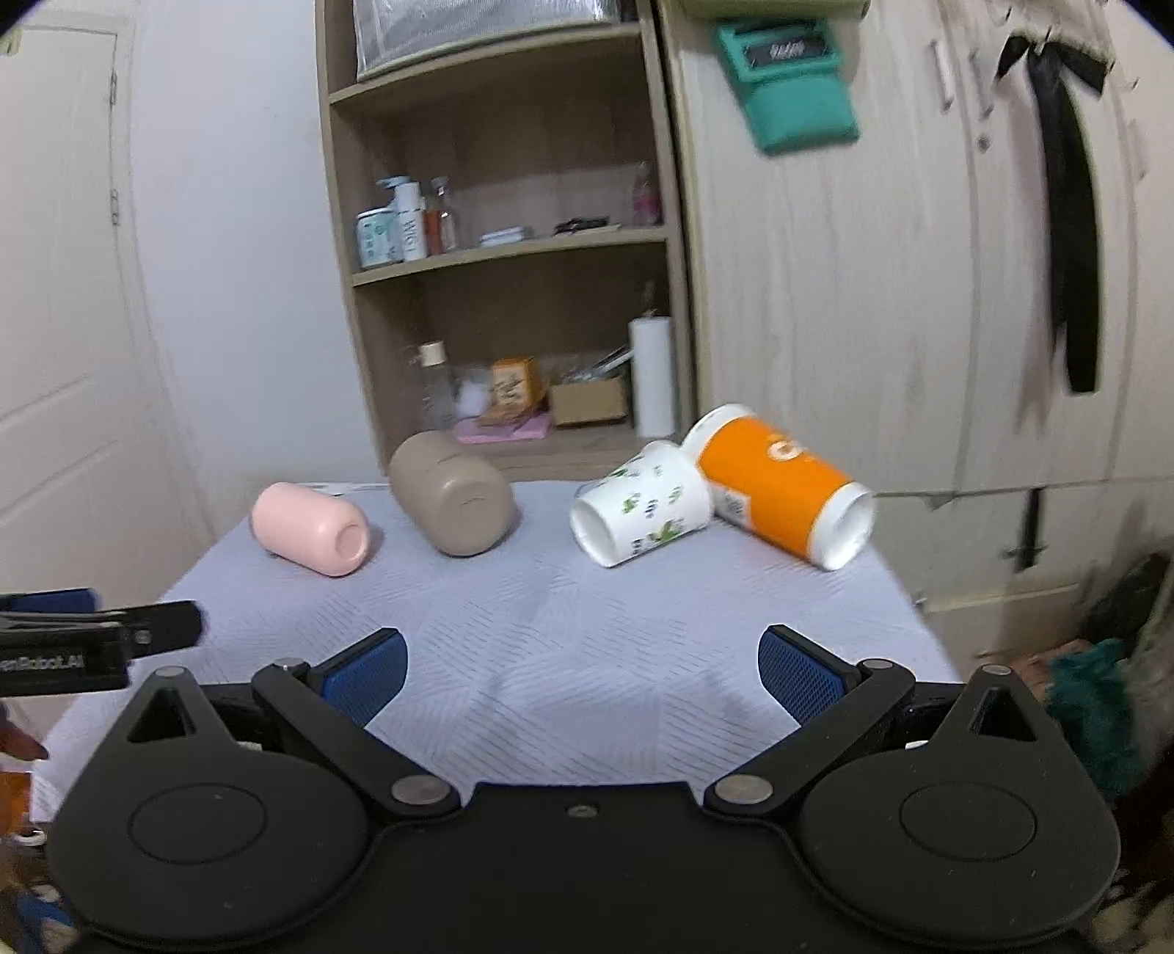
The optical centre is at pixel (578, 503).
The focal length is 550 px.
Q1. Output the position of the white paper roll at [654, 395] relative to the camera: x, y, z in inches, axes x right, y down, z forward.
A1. 4.5, -6.6, 32.0

